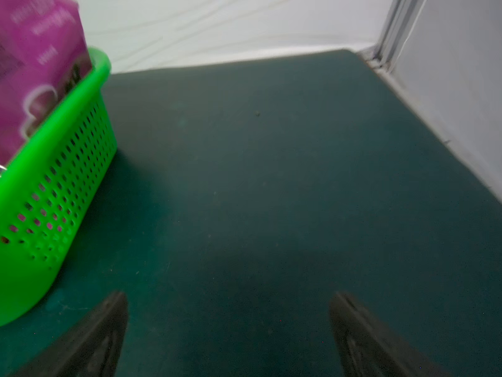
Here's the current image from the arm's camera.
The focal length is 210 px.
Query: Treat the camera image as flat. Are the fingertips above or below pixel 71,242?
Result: In the camera image, the fingertips are below pixel 71,242.
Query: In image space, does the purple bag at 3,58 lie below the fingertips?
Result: Nope.
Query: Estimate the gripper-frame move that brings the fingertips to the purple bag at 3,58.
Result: It's 13.8 cm to the left, 9.5 cm up and 8.6 cm forward in the gripper's frame.
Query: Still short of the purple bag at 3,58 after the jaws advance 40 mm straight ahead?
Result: yep
